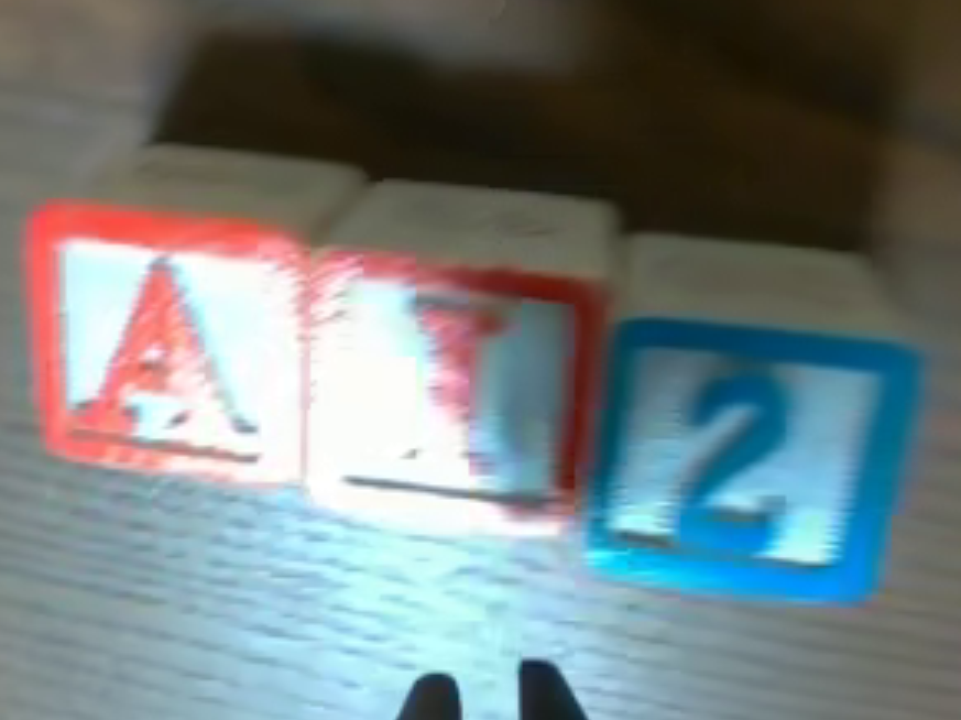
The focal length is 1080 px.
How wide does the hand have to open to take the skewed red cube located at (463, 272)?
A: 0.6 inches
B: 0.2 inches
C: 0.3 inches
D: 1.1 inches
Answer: D: 1.1 inches
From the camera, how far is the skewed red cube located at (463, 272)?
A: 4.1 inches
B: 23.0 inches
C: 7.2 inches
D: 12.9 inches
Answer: A: 4.1 inches
